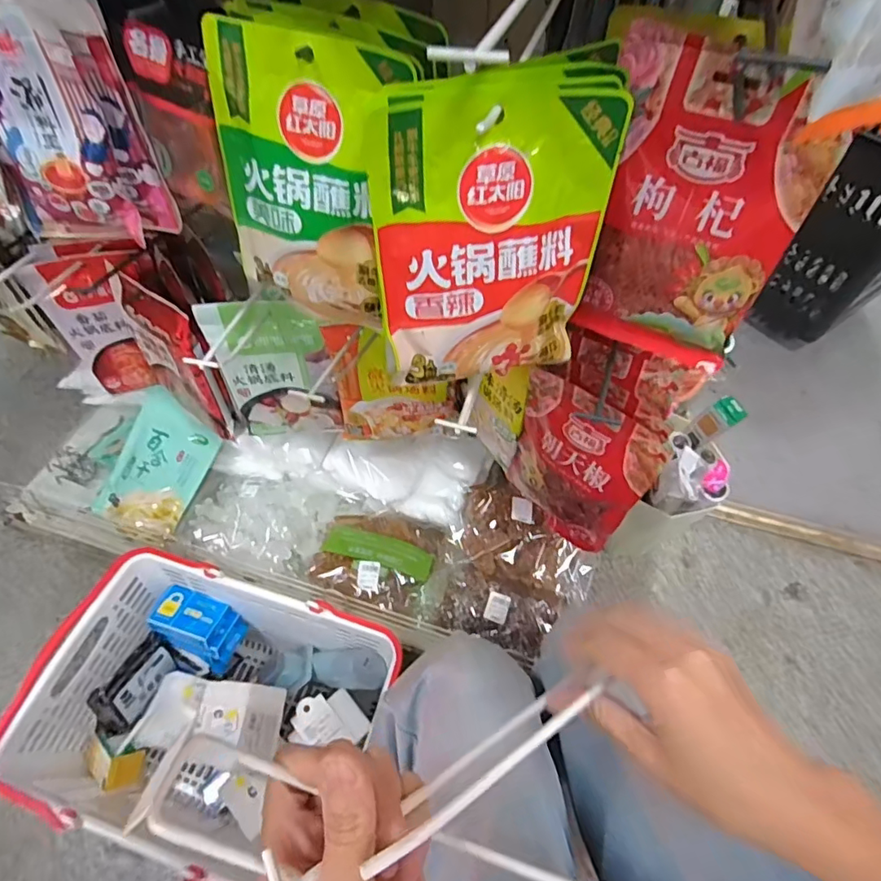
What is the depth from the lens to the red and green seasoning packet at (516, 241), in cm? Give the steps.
Opposite edges: (504, 66), (502, 369)
Physical size parallel to the image plane ≈ 21.3 cm
Size in the image = √((504 − 502)² + (369 − 66)²) = 303 px
Focal length ≈ 540 px
Distance = focal length × physical size / size in the image = 540 × 21.3 / 303 = 38.0 cm
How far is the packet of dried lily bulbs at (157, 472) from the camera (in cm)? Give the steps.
Opposite edges: (184, 407), (123, 529)
Physical size parallel to the image plane ≈ 21.3 cm
Size in the image = √((184 − 123)² + (529 − 407)²) = 136 px
Distance = focal length × physical size / size in the image = 540 × 21.3 / 136 = 84.6 cm
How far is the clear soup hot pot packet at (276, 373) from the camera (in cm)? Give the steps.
Opposite edges: (257, 296), (276, 433)
Physical size parallel to the image plane ≈ 17.4 cm
Size in the image = √((276 − 257)² + (433 − 296)²) = 138 px
Distance = focal length × physical size / size in the image = 540 × 17.4 / 138 = 68.1 cm
